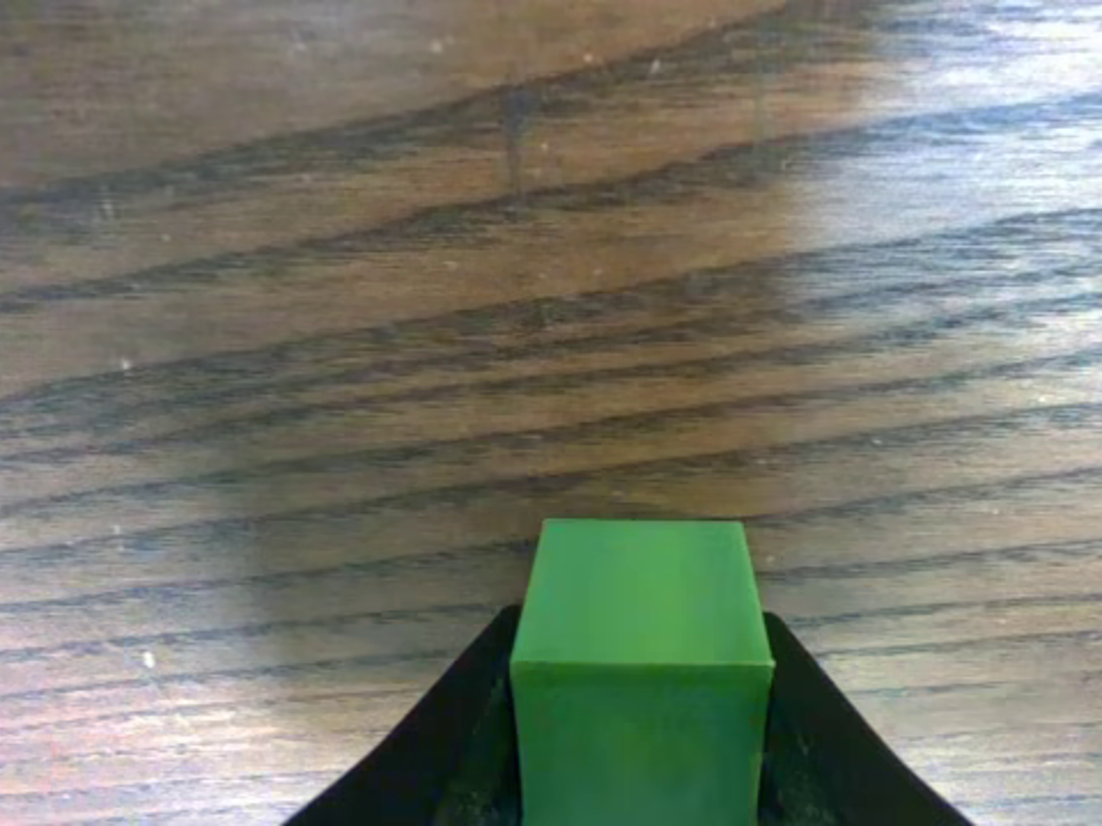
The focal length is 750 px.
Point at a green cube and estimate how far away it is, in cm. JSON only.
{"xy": [641, 661], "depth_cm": 7.5}
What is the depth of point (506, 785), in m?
0.084
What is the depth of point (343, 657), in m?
0.107
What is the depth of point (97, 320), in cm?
8.7
